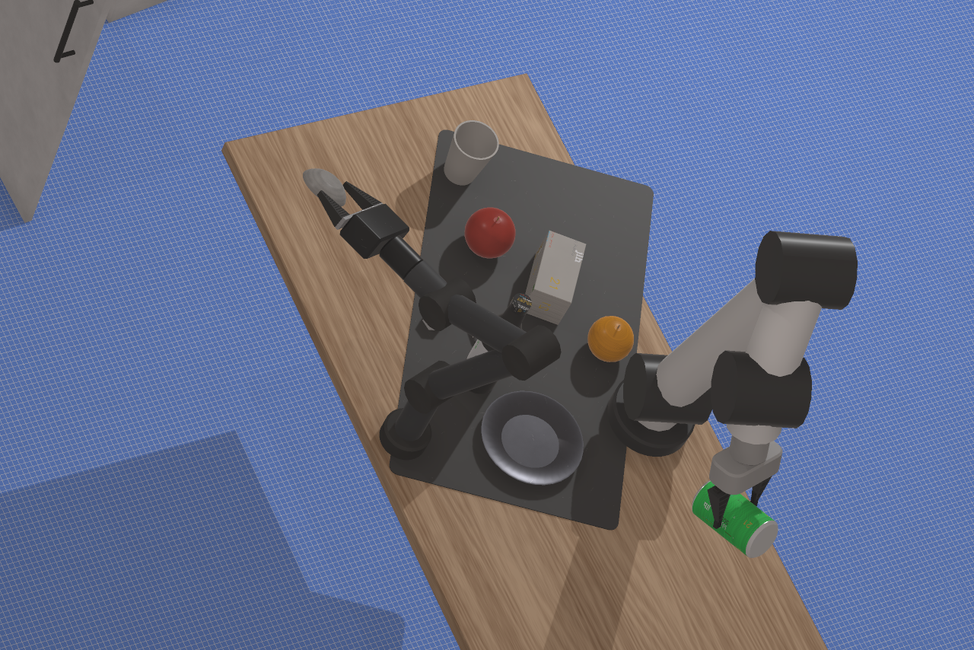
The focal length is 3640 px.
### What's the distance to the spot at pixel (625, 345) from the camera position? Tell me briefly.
The depth of the spot at pixel (625, 345) is 5.74 m.

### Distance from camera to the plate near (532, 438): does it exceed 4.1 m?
yes

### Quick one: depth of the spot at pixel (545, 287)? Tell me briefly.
Seen from the camera, the spot at pixel (545, 287) lies at a depth of 5.74 m.

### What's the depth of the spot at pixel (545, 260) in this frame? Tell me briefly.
The spot at pixel (545, 260) lies at roughly 5.76 m from the camera.

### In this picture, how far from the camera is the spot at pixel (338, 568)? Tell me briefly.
From where the picture was taken, the spot at pixel (338, 568) is about 6.19 m away.

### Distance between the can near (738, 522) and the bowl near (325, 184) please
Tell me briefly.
Straight-line distance, the can near (738, 522) to the bowl near (325, 184): 0.79 m.

